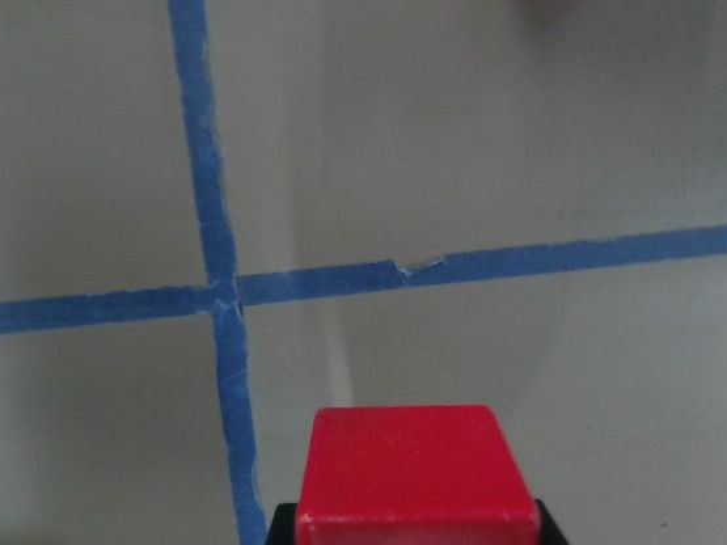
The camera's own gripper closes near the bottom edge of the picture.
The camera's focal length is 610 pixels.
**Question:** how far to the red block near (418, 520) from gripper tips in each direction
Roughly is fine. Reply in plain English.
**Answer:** Using the gripper's own axes, the move from the fingertips to the red block near (418, 520) is 0 in to the right, 1 in up and 1 in back.

